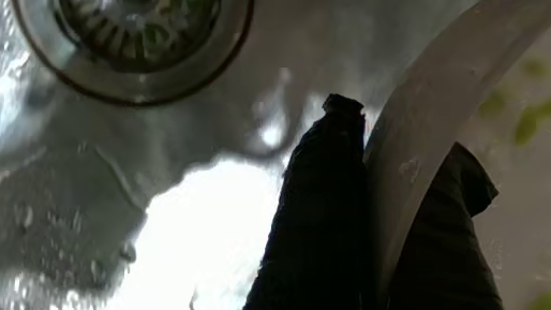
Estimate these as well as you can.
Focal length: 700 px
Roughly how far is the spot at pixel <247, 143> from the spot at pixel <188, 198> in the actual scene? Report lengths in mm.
43 millimetres.
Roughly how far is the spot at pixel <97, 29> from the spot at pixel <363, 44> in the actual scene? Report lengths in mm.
136 millimetres.
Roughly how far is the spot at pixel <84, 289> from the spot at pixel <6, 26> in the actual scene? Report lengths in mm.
140 millimetres.
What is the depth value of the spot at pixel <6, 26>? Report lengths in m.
0.34 metres.
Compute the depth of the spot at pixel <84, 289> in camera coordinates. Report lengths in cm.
38 centimetres.
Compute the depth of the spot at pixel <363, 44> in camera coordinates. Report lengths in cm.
37 centimetres.
